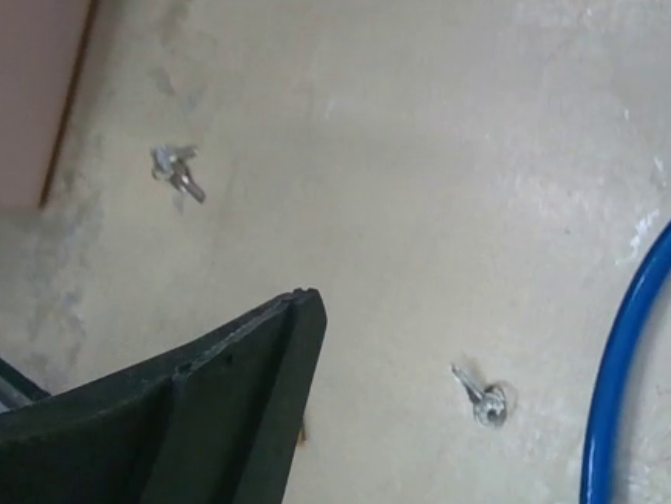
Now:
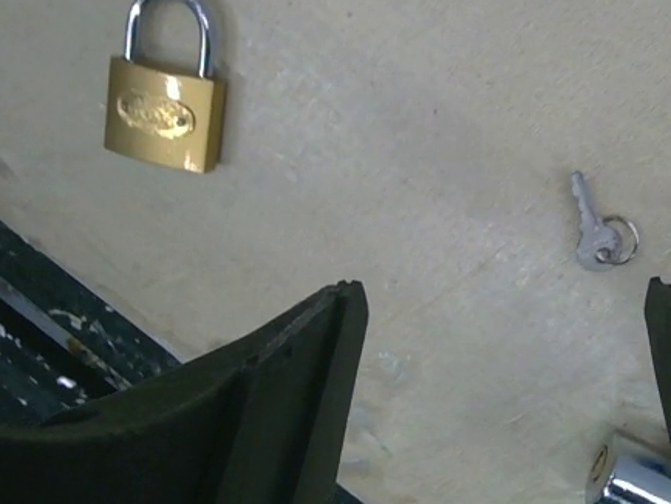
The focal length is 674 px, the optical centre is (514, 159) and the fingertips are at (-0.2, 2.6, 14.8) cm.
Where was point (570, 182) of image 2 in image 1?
[460, 373]
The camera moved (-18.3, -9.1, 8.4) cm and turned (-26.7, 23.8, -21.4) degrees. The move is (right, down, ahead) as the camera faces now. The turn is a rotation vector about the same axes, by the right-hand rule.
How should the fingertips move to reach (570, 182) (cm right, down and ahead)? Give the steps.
Same point in image 1: (460, 373)
Lens distortion: small
Corrected for the turn = (460, 373) rotated by (26.7, -23.8, 21.4) degrees = (133, -36)
Disparity in x = 133 - 570 = -437 px
Pixels from centre = 133 - 514 = -381 px
Depth = (focal length × move right - pixels from centre × move ahead) / disparity = (674 × (-18.3) - (-381) × 8.4) / (-437) = (-12334.2 - (-3200.4)) / (-437) = -9133.8 / (-437) = 20.9 cm
Right of the camera = (x - centre x) × depth / focal length = (570 - 514) × 20.9 / 674 = 1.7 cm
Down from the camera = (y - centre y) × depth / focal length = (182 - 159) × 20.9 / 674 = 0.7 cm
From the fingertips = (right, down, depth) - fingertips = (1.7, 0.7, 20.9) - (-0.2, 2.6, 14.8) = (1.9, -1.9, 6.1) cm
Is that point where the fingertips would close? no
